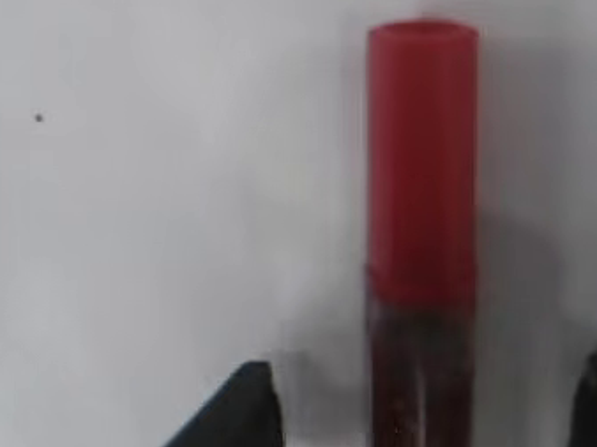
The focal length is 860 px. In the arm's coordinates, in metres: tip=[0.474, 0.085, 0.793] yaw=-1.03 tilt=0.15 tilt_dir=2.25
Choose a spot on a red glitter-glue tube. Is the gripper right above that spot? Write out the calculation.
Red glitter-glue tube: at (423, 341)
Going straight down, the gripper lands at: (421, 383)
Offset right in the picture ~ 0.001 m
Offset up in the picture ~ 0.015 m
Picture right, in the arm's axes = (cos(yaw), sin(yaw)) = (cos(-1.03), sin(-1.03)) = (0.515, -0.857)
Picture up, in the arm's axes = (-sin(yaw), cos(yaw)) = (0.857, 0.515)
Move = offset right * picture right + offset up * picture up = 0.001 * (0.515, -0.857) + 0.015 * (0.857, 0.515) = (0.013, 0.007) m
New position = tip + move = (0.474, 0.085) + (0.013, 0.007) = (0.487, 0.092) m
Length of the move = sqrt(0.013**2 + 0.007**2) = 0.015 m
Lined up (within 0.02 m)? 0.015 < 0.02, so yes
